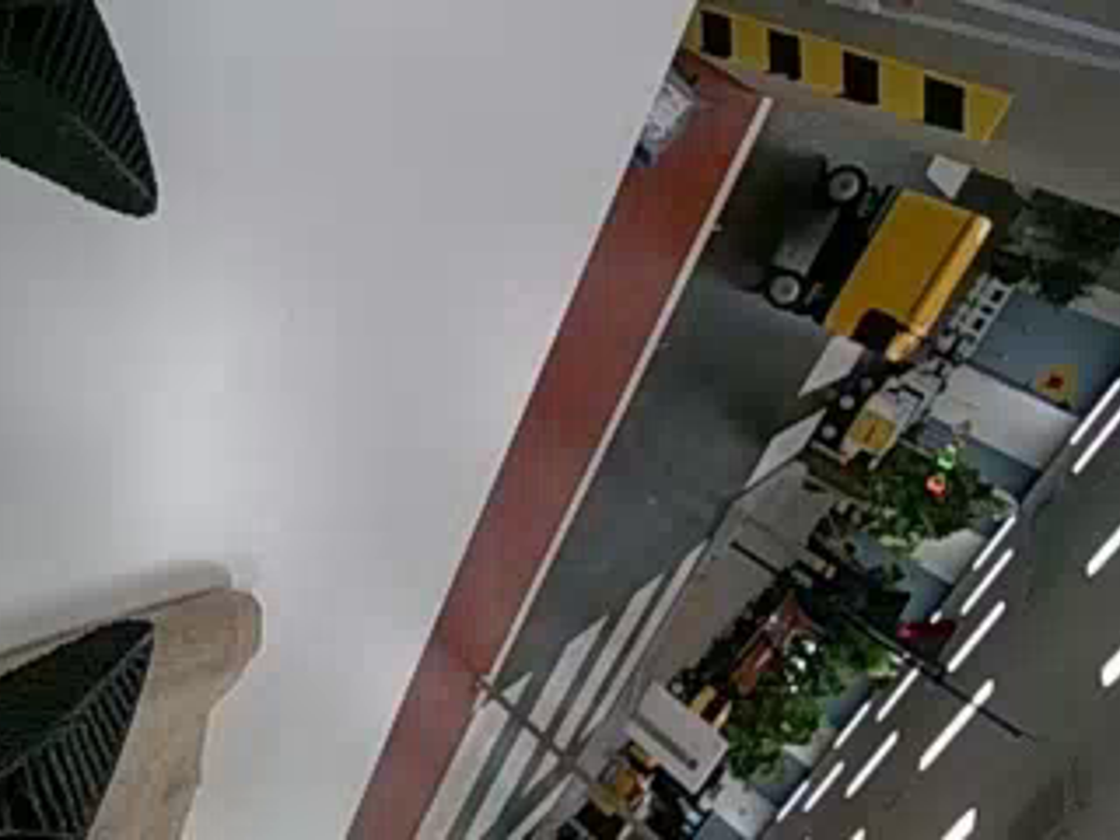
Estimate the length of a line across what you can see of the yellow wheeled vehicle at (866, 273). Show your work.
Real size ≈ 69.6 cm
Edges: (838, 334), (905, 191)
Apparent size = √((905 - 838)² + (334 - 191)²) = 158 px
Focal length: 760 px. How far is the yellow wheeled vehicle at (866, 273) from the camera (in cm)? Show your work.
Distance = focal length · real size / apparent size = 760 · 69.6 / 158 = 334.8 cm
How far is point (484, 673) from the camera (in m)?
3.567
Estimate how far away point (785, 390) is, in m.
5.284
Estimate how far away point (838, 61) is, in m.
1.742
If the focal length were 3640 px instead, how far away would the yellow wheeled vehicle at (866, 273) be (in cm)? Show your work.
Distance = focal length · real size / apparent size = 3640 · 69.6 / 158 = 1603.4 cm
